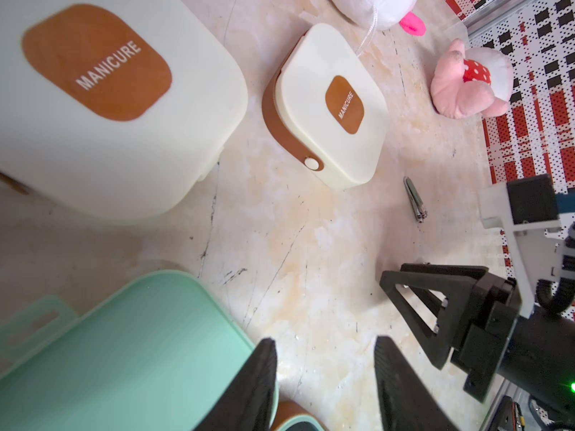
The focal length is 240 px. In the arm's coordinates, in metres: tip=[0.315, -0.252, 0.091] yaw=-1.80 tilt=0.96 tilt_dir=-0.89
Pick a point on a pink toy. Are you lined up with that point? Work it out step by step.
Pink toy: at (473, 75)
Spot straight below the gripper: (243, 322)
Offset right in the picture ≈ 0.284 m
Offset up in the picture ≈ 0.285 m
Picture right, in the arm's axes = (cos(yaw), sin(yaw)) = (cos(-1.80), sin(-1.80)) = (-0.227, -0.974)
Picture up, in the arm's axes = (-sin(yaw), cos(yaw)) = (0.974, -0.227)
Move = offset right × picture right + offset up × picture up = 0.284 × (-0.227, -0.974) + 0.285 × (0.974, -0.227) = (0.213, -0.341) m
Target = tip + move = (0.315, -0.252) + (0.213, -0.341) = (0.528, -0.593) m
Distance to move = √(0.213² + (-0.341)²) = 0.402 m
Lined up (within 0.02 m)? 0.402 ≥ 0.02, so no
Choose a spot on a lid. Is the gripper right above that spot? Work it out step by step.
Lid: at (331, 108)
Spot straight below the gripper: (243, 322)
Offset right in the picture ≈ 0.044 m
Offset up in the picture ≈ 0.144 m
Picture right, in the arm's axes = (cos(yaw), sin(yaw)) = (cos(-1.80), sin(-1.80)) = (-0.227, -0.974)
Picture up, in the arm's axes = (-sin(yaw), cos(yaw)) = (0.974, -0.227)
Move = offset right × picture right + offset up × picture up = 0.044 × (-0.227, -0.974) + 0.144 × (0.974, -0.227) = (0.130, -0.076) m
Target = tip + move = (0.315, -0.252) + (0.130, -0.076) = (0.445, -0.328) m
Distance to move = √(0.130² + (-0.076)²) = 0.151 m
Lined up (within 0.02 m)? 0.151 ≥ 0.02, so no
